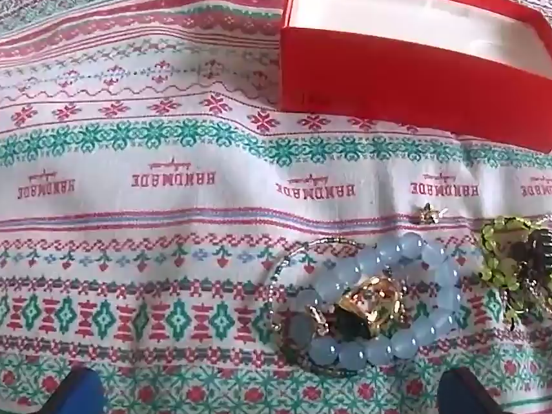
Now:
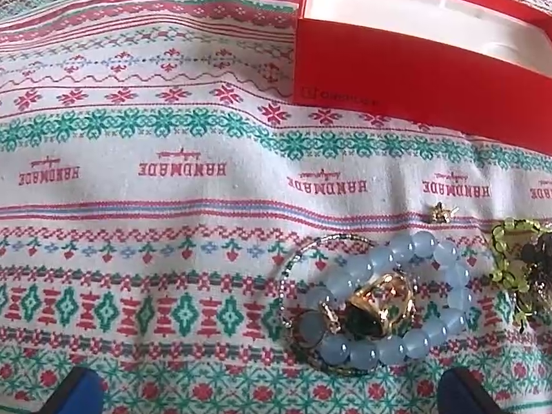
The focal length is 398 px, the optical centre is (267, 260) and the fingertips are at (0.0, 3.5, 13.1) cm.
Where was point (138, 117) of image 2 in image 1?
[130, 130]
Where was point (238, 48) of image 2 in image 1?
[227, 57]
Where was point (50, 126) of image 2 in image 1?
[45, 141]
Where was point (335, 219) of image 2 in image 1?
[323, 223]
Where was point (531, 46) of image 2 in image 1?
[520, 43]
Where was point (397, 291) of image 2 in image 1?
[386, 292]
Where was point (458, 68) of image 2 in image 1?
[446, 68]
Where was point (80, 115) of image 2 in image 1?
[74, 129]
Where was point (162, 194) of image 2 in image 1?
[154, 204]
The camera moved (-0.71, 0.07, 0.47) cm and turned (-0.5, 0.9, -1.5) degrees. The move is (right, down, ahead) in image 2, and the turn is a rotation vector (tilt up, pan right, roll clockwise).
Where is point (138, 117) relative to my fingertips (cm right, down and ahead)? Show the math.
Same point in image 1: (130, 130)
Lens distortion: large, but it mostly cancels out here
Without the rotation = (130, 130) rotated by (0.5, -0.9, 1.5) degrees = (126, 122)
Disparity in x = 126 - 138 = -12 px
Pixels from centre = 126 - 267 = -141 px
Depth = (focal length × move right - pixels from centre × move ahead) / disparity = (398 × (-0.71) - (-141) × 0.47) / (-12) = (-282.58 - (-66.27)) / (-12) = -216.31 / (-12) = 18.0 cm
Right of the camera ≈ -6.4 cm
Down from the camera ≈ -7.0 cm
From the fingertips = (right, down, depth) - fingertips = (-6.4, -7.0, 18.0) - (0.0, 3.5, 13.1) = (-6.4, -10.5, 4.9) cm
Would the fingertips close on that exact spot? no
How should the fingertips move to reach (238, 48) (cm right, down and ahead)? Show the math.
Same point in image 1: (227, 57)
Lens distortion: large, but it mostly cancels out here
Without the rotation = (227, 57) rotated by (0.5, -0.9, 1.5) degrees = (226, 51)
Disparity in x = 226 - 238 = -12 px
Pixels from centre = 226 - 267 = -41 px
Depth = (focal length × move right - pixels from centre × move ahead) / disparity = (398 × (-0.71) - (-41) × 0.47) / (-12) = (-282.58 - (-19.27)) / (-12) = -263.31 / (-12) = 21.9 cm
Right of the camera ≈ -1.8 cm
Down from the camera ≈ -12.9 cm
From the fingertips = (right, down, depth) - fingertips = (-1.8, -12.9, 21.9) - (0.0, 3.5, 13.1) = (-1.8, -16.4, 8.8) cm
Would the fingertips close on that exact spot? no
